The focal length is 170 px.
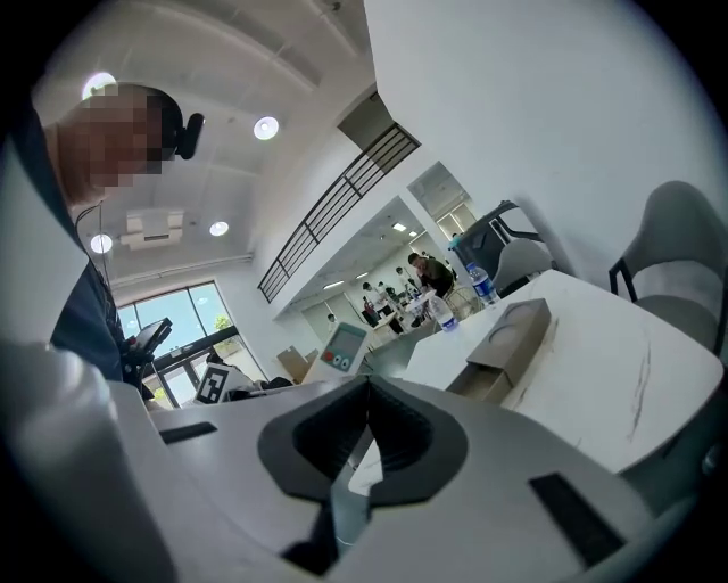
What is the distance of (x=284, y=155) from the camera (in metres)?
3.505

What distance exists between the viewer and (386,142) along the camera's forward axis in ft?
9.653

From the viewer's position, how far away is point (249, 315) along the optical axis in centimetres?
452.3

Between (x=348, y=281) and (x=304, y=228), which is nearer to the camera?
(x=304, y=228)

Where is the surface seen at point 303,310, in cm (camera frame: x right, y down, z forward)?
(-228.2, 65.0, 588.2)

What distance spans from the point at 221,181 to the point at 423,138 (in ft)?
15.076

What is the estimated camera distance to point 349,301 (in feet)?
18.680

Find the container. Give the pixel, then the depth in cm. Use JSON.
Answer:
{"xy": [507, 336], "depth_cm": 34.1}

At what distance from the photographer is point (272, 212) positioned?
422.5 cm

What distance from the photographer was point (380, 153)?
3.087 m

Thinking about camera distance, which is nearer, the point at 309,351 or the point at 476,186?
the point at 476,186

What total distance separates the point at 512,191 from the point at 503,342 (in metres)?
1.788

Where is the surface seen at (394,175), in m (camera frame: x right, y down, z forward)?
(0.525, -2.278, 2.981)

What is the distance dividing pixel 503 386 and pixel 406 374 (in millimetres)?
420

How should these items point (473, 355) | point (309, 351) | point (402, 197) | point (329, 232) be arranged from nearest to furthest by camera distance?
point (473, 355), point (402, 197), point (329, 232), point (309, 351)

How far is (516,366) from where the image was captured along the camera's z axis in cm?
27.6

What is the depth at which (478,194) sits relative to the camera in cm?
206.0

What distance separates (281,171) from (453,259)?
4.755 meters
